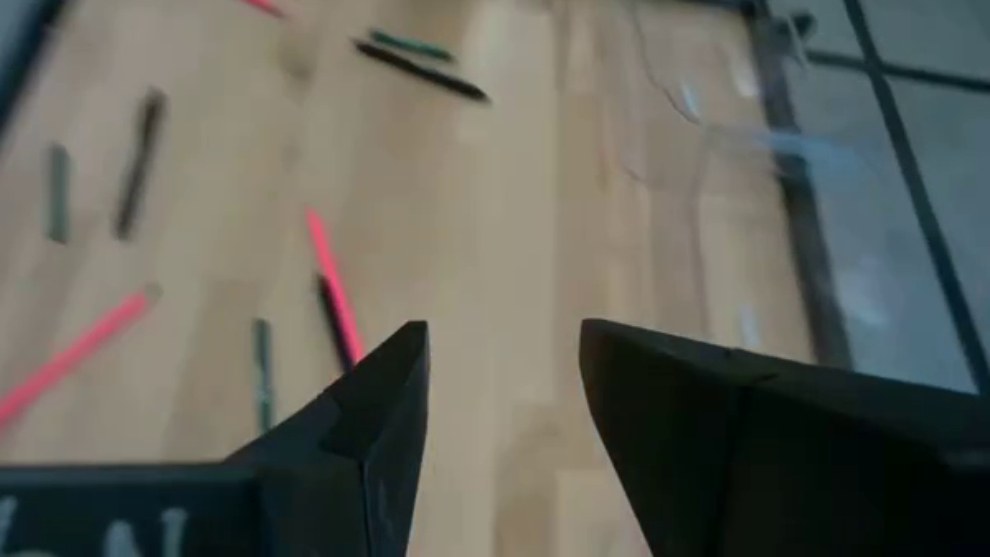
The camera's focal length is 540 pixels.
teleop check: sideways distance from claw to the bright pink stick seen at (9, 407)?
Left: 321 millimeters
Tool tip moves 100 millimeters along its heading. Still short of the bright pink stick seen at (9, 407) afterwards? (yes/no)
Yes
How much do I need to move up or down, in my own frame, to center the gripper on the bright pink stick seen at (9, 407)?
Down: 167 millimeters
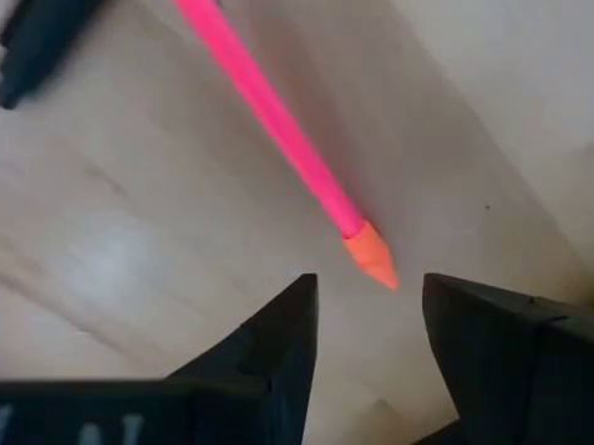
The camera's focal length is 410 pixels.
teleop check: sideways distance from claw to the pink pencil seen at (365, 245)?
Left: 4 millimeters
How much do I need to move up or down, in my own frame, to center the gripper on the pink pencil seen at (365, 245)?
Up: 5 millimeters
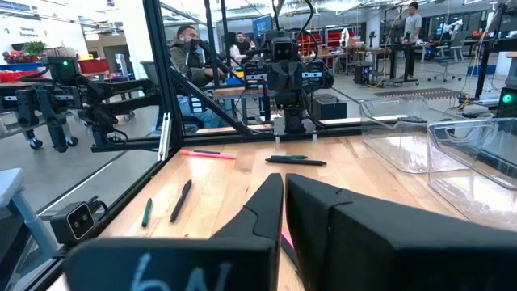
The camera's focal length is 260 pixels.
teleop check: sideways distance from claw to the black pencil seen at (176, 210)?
Left: 156 millimeters
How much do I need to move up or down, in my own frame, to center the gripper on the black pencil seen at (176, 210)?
Down: 214 millimeters
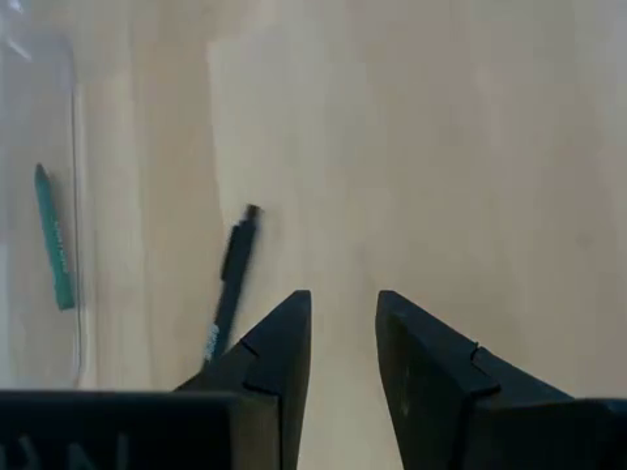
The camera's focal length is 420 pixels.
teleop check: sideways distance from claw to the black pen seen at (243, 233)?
Left: 44 millimeters
